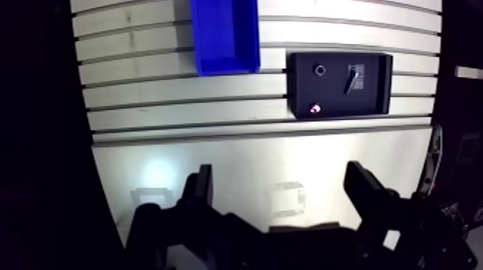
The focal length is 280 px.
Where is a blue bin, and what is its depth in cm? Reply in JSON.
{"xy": [225, 67], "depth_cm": 46.3}
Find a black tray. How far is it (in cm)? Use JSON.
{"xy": [373, 100], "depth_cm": 52.3}
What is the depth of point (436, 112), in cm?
155.1
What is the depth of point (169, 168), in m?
0.564
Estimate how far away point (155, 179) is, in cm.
57.3
